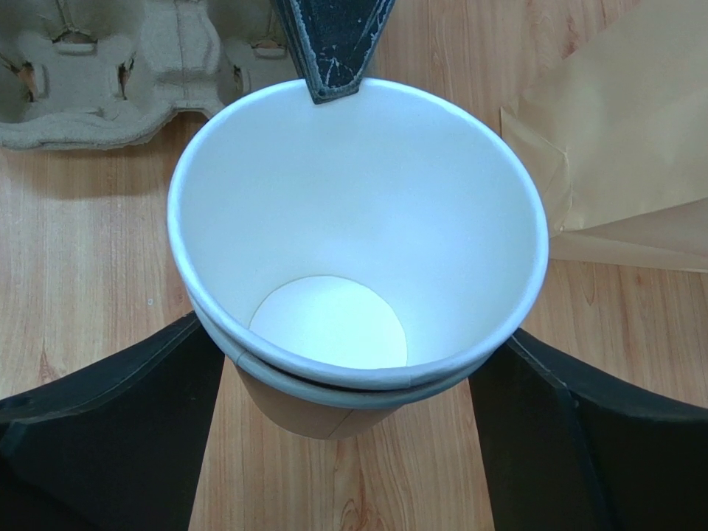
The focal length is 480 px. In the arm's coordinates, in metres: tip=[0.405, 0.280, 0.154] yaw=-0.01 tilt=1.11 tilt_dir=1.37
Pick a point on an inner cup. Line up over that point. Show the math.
Inner cup: at (363, 210)
Spot straight below the gripper: (323, 321)
Offset right in the picture ≈ 0.009 m
Offset up in the picture ≈ 0.035 m
Picture right, in the arm's axes = (cos(yaw), sin(yaw)) = (cos(-0.01), sin(-0.01)) = (1.000, -0.010)
Picture up, in the arm's axes = (-sin(yaw), cos(yaw)) = (0.010, 1.000)
Move = offset right * picture right + offset up * picture up = 0.009 * (1.000, -0.010) + 0.035 * (0.010, 1.000) = (0.009, 0.035) m
Goal = tip + move = (0.405, 0.280) + (0.009, 0.035) = (0.414, 0.315) m
Length of the move = sqrt(0.009^2 + 0.035^2) = 0.036 m
Lined up already (within 0.02 m)? 0.036 >= 0.02, so no
